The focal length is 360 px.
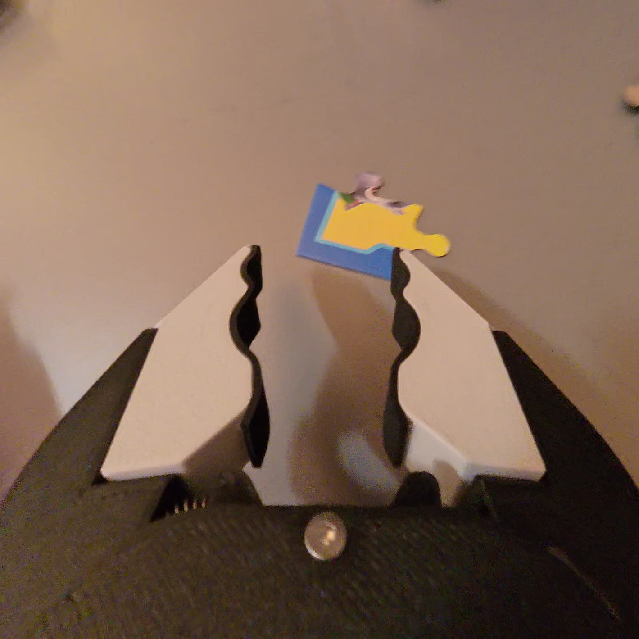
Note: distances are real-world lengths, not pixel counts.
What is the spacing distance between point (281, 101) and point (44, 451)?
0.201m

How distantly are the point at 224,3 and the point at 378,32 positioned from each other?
0.099 m

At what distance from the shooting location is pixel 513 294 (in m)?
0.178

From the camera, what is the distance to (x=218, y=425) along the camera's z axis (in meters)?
0.072

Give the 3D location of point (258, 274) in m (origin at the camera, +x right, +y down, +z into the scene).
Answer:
(-0.019, -0.015, 0.117)

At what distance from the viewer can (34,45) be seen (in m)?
0.211

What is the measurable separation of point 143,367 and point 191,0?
0.253m

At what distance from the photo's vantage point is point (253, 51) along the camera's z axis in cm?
20.7

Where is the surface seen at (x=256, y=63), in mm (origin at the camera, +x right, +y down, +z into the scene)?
(-37, -154, 205)

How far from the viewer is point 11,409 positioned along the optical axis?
174 mm

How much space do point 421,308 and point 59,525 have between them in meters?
0.086

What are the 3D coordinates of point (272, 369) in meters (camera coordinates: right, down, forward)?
(-0.022, 0.022, 0.175)

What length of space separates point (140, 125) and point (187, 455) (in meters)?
0.204

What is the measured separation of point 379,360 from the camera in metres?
0.174

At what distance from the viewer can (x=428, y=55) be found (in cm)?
20.3

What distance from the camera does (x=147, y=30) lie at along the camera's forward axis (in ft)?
0.693

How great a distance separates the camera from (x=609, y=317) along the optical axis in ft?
0.572
